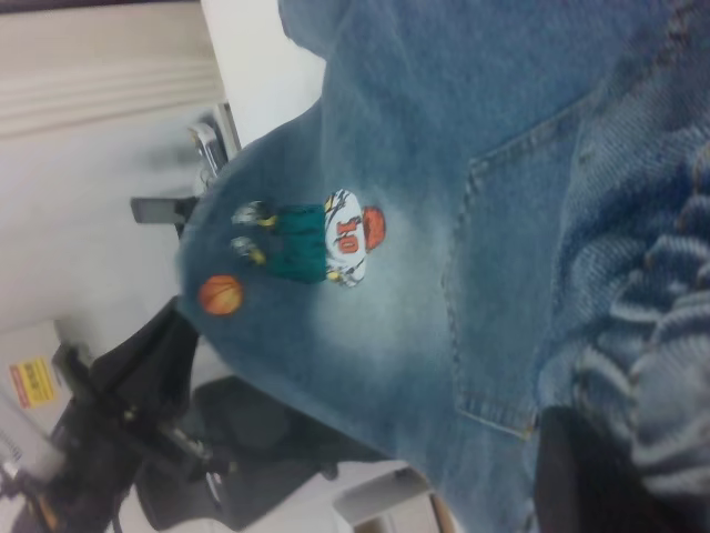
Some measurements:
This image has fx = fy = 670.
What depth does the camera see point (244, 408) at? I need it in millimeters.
1990 millimeters
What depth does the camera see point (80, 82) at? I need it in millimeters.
931 millimeters
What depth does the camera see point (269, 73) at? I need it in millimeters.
670 millimeters
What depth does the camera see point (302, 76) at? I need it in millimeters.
568 millimeters
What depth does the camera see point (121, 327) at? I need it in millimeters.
3271 millimeters
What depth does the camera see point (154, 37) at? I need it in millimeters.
958 millimeters
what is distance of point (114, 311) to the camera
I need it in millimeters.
3254 millimeters
